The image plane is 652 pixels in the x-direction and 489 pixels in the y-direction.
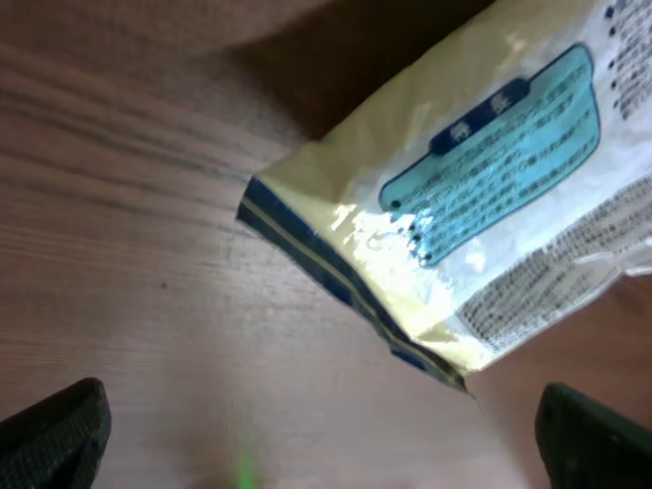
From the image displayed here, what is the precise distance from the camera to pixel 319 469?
32.1cm

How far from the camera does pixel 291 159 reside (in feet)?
0.360

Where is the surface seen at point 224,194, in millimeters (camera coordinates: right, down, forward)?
(-31, -15, 134)

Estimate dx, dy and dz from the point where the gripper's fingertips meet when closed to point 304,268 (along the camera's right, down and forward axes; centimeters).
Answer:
(-0.4, -2.8, 2.2)

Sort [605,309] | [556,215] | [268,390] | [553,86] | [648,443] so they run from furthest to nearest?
1. [605,309]
2. [268,390]
3. [556,215]
4. [553,86]
5. [648,443]

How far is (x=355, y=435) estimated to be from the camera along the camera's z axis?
0.294 metres

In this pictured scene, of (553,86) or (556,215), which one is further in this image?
(556,215)

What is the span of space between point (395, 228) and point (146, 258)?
8.1 cm

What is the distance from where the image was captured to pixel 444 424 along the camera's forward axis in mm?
329

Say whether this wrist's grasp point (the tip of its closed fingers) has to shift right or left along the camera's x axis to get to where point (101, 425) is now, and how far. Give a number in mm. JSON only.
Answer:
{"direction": "left", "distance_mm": 46}

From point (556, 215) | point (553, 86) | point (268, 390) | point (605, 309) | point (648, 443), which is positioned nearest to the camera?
point (648, 443)

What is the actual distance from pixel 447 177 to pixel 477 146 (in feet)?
0.034

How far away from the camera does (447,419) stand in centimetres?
32.3

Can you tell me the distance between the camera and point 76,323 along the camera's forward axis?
15.3 centimetres

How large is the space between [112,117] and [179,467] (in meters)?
0.220

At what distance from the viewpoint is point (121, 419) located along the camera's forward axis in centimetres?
20.2

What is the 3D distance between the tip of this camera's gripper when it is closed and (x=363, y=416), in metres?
0.197

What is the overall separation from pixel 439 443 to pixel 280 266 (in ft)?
0.882

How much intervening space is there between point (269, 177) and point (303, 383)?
0.150 metres

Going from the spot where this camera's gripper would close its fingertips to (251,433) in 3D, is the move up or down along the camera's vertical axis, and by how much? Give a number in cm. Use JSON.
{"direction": "down", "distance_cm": 7.3}

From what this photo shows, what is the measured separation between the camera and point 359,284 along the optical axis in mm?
128

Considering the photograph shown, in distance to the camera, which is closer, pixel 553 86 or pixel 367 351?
pixel 553 86

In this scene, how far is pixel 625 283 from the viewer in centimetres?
25.0

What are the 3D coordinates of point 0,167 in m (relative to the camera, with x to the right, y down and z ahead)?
(-0.082, -0.019, 0.109)

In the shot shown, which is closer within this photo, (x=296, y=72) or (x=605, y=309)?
(x=296, y=72)

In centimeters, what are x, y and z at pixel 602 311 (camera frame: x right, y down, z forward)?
(16.8, 4.1, 26.8)

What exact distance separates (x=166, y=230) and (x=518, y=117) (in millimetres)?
104
